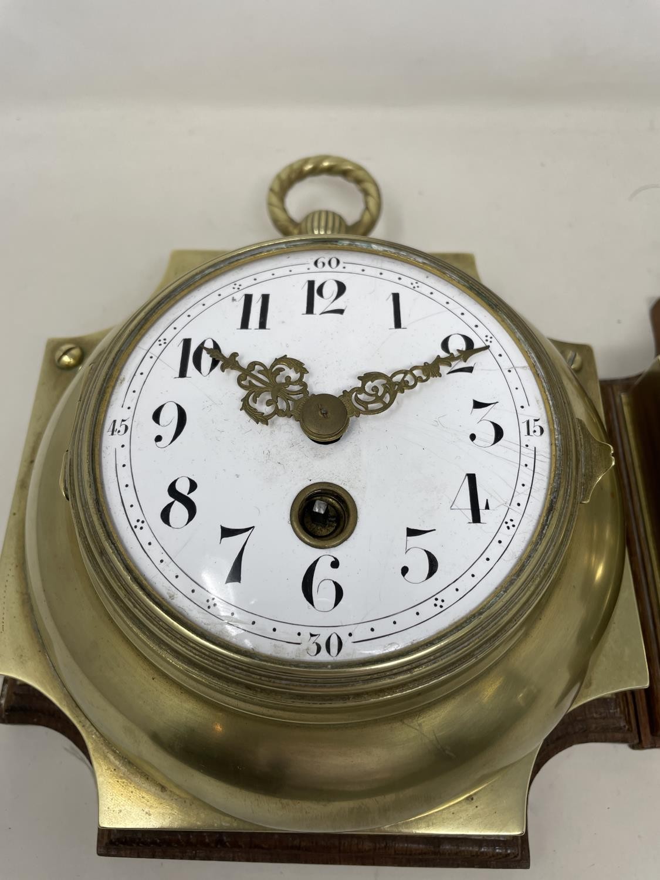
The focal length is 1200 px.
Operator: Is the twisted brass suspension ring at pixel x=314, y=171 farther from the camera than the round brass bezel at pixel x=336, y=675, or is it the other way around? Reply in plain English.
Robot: Between the twisted brass suspension ring at pixel x=314, y=171 and the round brass bezel at pixel x=336, y=675, the more distant from the lens is the twisted brass suspension ring.
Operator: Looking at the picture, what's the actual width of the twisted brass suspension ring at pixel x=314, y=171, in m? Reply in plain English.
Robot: Measured across, the twisted brass suspension ring at pixel x=314, y=171 comes to 0.032m.
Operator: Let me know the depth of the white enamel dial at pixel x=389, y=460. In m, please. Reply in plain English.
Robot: Seen from the camera, the white enamel dial at pixel x=389, y=460 lies at a depth of 0.278m.
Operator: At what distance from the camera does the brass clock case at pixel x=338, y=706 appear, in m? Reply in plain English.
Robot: By my estimate, the brass clock case at pixel x=338, y=706 is 0.260m from the camera.
